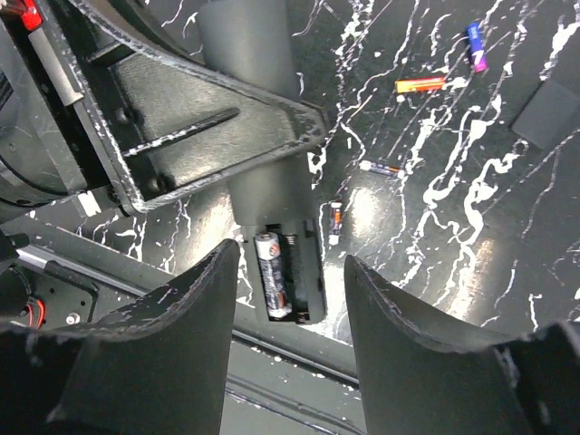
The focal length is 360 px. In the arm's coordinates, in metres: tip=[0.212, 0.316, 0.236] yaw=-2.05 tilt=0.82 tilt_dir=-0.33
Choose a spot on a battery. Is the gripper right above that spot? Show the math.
Battery: at (278, 307)
Spot straight below the gripper: (295, 260)
Error right in the picture ≈ -0.009 m
Error up in the picture ≈ -0.024 m
Picture right, in the arm's axes = (cos(yaw), sin(yaw)) = (cos(-2.05), sin(-2.05)) = (-0.461, -0.887)
Picture up, in the arm's axes = (-sin(yaw), cos(yaw)) = (0.887, -0.461)
Move = error right · picture right + error up · picture up = -0.009 · (-0.461, -0.887) + (-0.024) · (0.887, -0.461) = (-0.017, 0.019) m
Goal = tip + move = (0.212, 0.316) + (-0.017, 0.019) = (0.195, 0.335) m
Distance to move = √((-0.017)² + 0.019²) = 0.025 m
Lined up (within 0.02 m)? 0.025 ≥ 0.02, so no
